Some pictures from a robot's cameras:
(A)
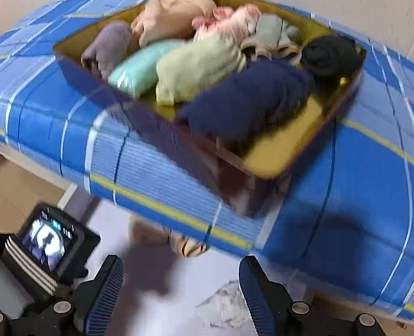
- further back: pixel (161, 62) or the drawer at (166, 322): drawer at (166, 322)
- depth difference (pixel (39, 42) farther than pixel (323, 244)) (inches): 6.8
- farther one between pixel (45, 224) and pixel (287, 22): pixel (287, 22)
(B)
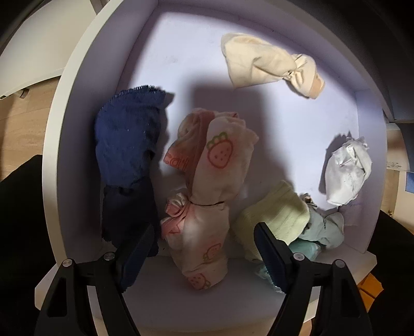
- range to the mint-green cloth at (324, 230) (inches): 8.5
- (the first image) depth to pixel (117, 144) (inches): 8.2
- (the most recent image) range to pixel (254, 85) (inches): 7.5
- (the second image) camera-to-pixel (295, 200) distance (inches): 7.1
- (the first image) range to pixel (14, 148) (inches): 10.3
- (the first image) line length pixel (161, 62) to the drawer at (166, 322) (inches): 14.9
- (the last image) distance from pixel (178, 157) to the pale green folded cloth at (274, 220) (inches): 5.3
